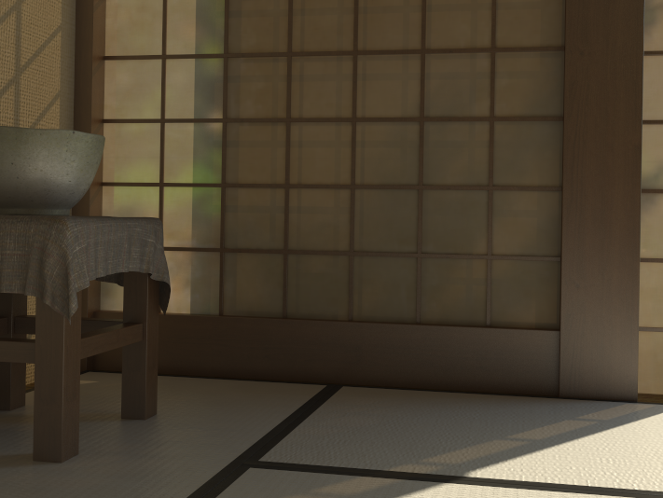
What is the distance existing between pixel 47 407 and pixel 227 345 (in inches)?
45.7

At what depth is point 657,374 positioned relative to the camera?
2.95m

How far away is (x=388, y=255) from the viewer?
3055mm

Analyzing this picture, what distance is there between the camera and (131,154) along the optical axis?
329cm

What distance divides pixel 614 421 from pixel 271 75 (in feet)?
5.70

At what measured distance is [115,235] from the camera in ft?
7.30

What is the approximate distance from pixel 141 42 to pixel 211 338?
3.91 ft

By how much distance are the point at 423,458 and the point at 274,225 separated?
131 centimetres

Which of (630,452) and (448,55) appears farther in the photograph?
(448,55)

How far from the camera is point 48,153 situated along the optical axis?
7.13 ft

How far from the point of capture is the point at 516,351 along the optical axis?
291 centimetres

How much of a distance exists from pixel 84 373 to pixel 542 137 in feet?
6.26

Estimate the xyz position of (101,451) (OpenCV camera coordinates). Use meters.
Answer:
(-0.58, 0.51, 2.14)

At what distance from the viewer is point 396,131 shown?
9.97 feet

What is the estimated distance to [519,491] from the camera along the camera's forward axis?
184 cm

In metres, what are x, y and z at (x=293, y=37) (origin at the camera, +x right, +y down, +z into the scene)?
(-0.14, -0.80, 3.12)

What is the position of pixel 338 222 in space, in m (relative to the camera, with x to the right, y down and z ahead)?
(0.03, -0.10, 3.10)

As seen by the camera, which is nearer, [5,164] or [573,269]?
[5,164]

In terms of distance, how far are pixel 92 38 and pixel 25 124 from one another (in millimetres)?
485

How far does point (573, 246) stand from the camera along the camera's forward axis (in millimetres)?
2813

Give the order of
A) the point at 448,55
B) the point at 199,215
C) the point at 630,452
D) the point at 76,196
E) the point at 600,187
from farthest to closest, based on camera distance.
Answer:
the point at 199,215 > the point at 448,55 > the point at 600,187 > the point at 76,196 > the point at 630,452

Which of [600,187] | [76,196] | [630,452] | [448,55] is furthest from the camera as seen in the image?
[448,55]
